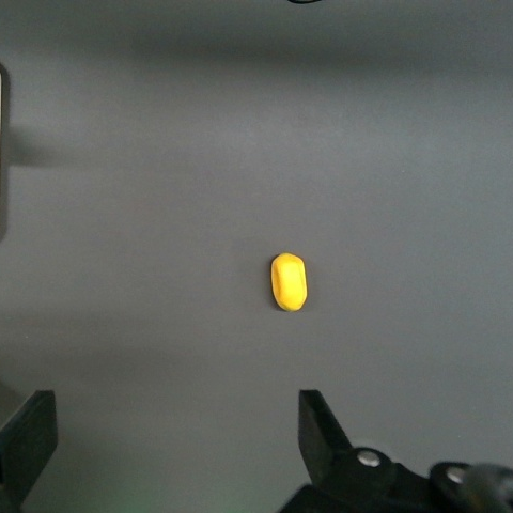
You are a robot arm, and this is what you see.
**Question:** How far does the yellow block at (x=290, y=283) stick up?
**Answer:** Its top is 4.8 cm up.

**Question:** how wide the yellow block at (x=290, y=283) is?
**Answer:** 4.6 cm, roughly.

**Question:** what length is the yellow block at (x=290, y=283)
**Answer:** It's about 7.9 cm long.

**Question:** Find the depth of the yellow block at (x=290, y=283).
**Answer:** Its depth is about 55.8 cm.

